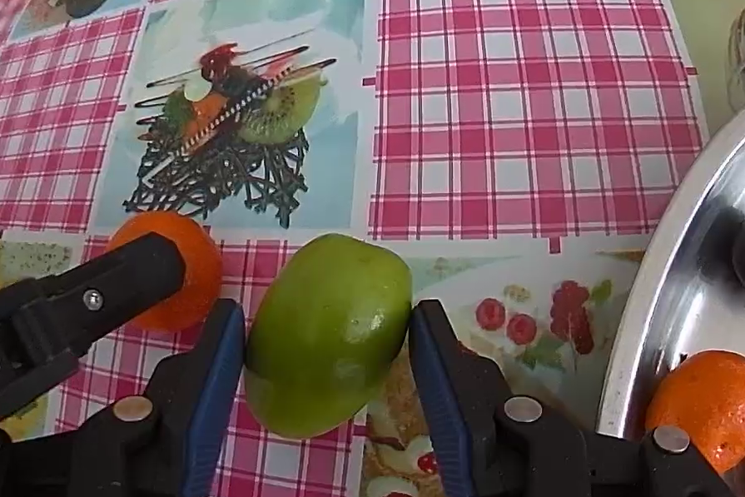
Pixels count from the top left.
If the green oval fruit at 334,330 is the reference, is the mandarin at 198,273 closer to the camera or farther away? farther
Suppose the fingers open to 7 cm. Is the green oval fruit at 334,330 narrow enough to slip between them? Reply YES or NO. YES
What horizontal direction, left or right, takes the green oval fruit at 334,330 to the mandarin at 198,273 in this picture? left
